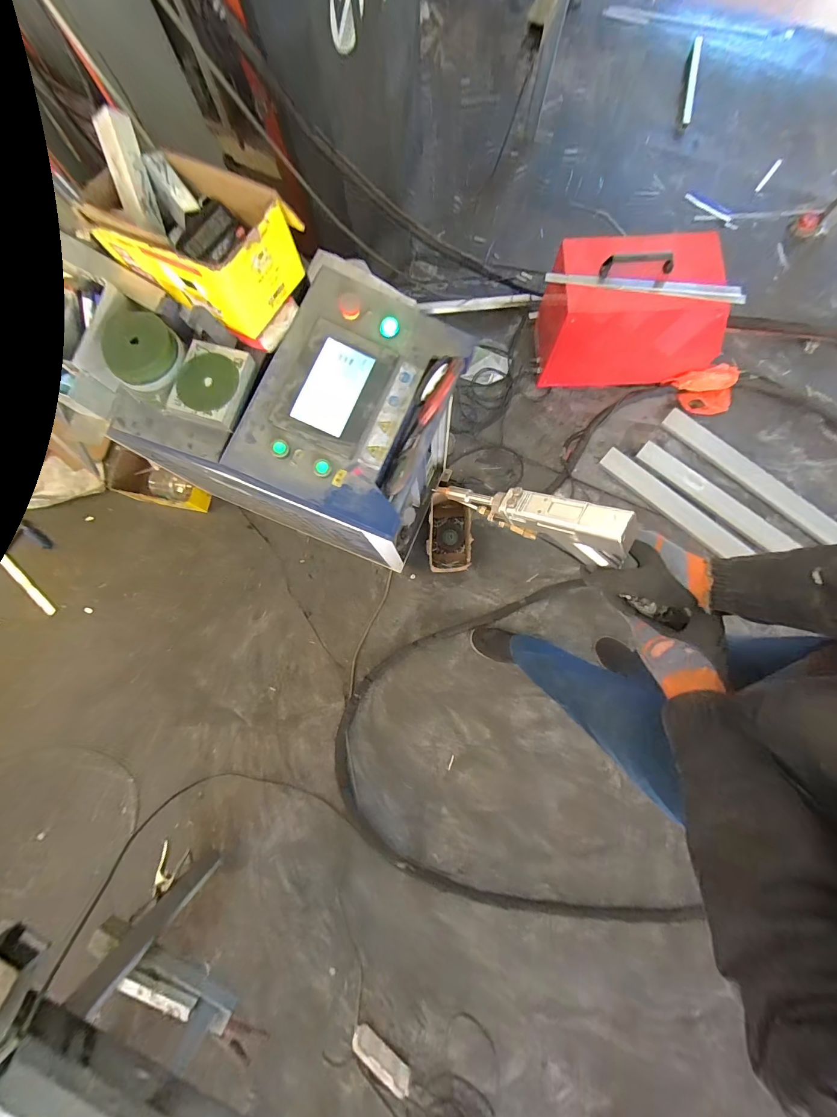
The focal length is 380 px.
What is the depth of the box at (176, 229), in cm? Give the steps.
Edge pixels: (90, 182), (299, 289)
Real size ≈ 37.1 cm
Apparent size = √((299 − 90)² + (289 − 182)²) = 235 px
Depth = focal length × real size / apparent size = 380 × 37.1 / 235 = 60.0 cm
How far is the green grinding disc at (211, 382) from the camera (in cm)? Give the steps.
Edge pixels: (175, 382), (239, 382)
Real size ≈ 10.3 cm
Apparent size = 239 − 175 = 64 px
Depth = focal length × real size / apparent size = 380 × 10.3 / 64 = 61.2 cm
